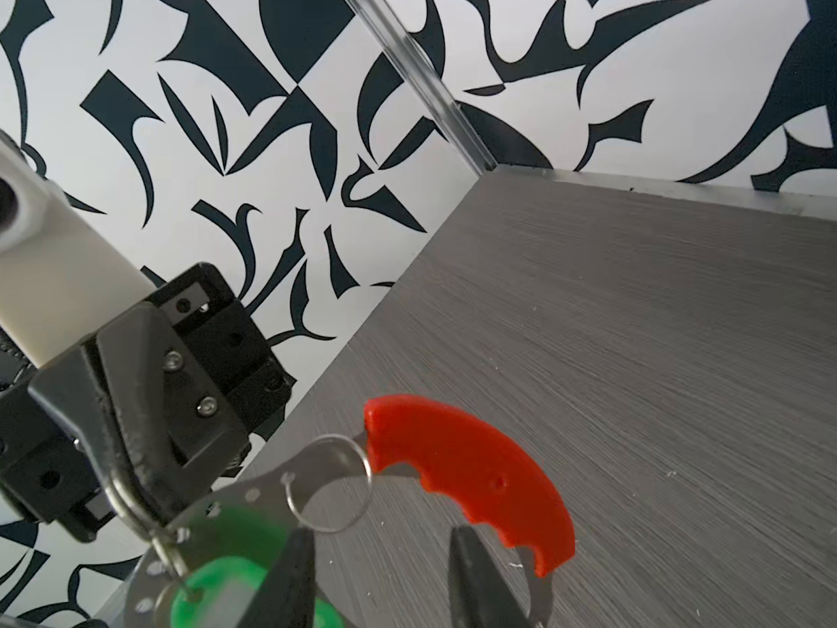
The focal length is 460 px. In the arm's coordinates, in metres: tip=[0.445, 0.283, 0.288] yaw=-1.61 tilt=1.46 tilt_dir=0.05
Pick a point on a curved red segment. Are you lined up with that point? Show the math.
Curved red segment: at (466, 474)
Spot straight below the gripper: below the image
Gap right in the image: about 0.009 m
Gap up in the image: about 0.021 m
Image right, in the arm's axes = (cos(yaw), sin(yaw)) = (cos(-1.61), sin(-1.61)) = (-0.039, -0.999)
Image up, in the arm's axes = (-sin(yaw), cos(yaw)) = (0.999, -0.039)
Move = gap right * image right + gap up * image up = 0.009 * (-0.039, -0.999) + 0.021 * (0.999, -0.039) = (0.021, -0.010) m
New position = tip + move = (0.445, 0.283) + (0.021, -0.010) = (0.466, 0.273) m
Length of the move = sqrt(0.021^2 + (-0.010)^2) = 0.023 m
Lined up (within 0.02 m)? 0.023 >= 0.02, so no
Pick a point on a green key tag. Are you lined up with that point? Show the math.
Green key tag: at (211, 624)
Spot straight below the gripper: below the image
Gap right in the image: about -0.044 m
Gap up in the image: about -0.007 m (measured parallel to the ground, though from here the point appears above the landing spot)
Image right, in the arm's axes = (cos(yaw), sin(yaw)) = (cos(-1.61), sin(-1.61)) = (-0.039, -0.999)
Image up, in the arm's axes = (-sin(yaw), cos(yaw)) = (0.999, -0.039)
Move = gap right * image right + gap up * image up = -0.044 * (-0.039, -0.999) + (-0.007) * (0.999, -0.039) = (-0.005, 0.044) m
New position = tip + move = (0.445, 0.283) + (-0.005, 0.044) = (0.440, 0.327) m
Length of the move = sqrt((-0.005)^2 + 0.044^2) = 0.044 m
Lined up (within 0.02 m)? 0.044 >= 0.02, so no
